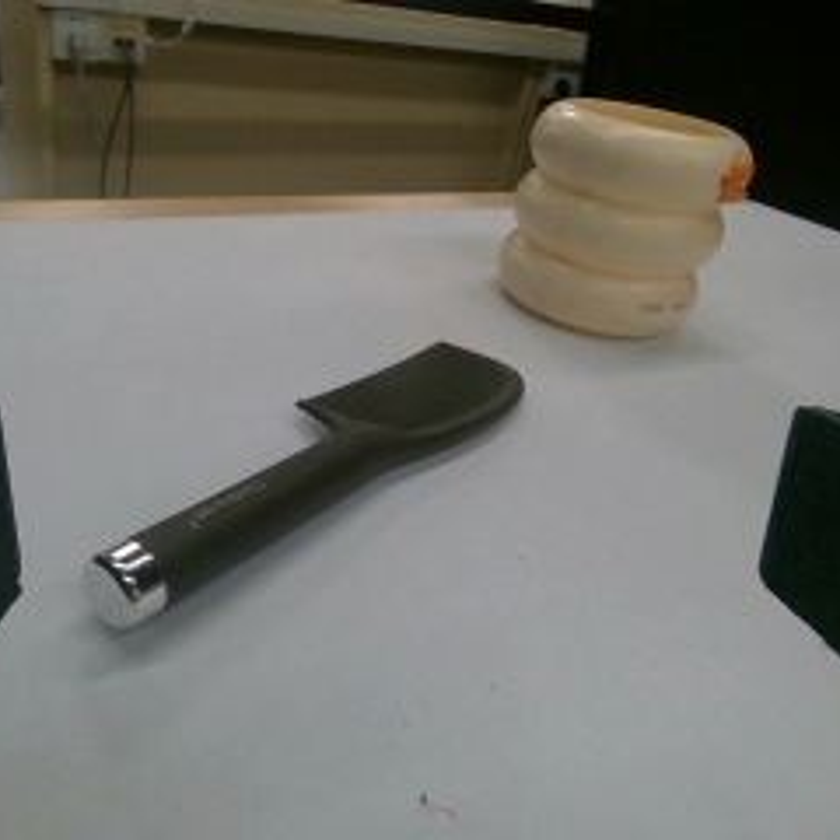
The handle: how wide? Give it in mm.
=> 18 mm
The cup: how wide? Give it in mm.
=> 97 mm
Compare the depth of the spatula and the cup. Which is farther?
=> The cup
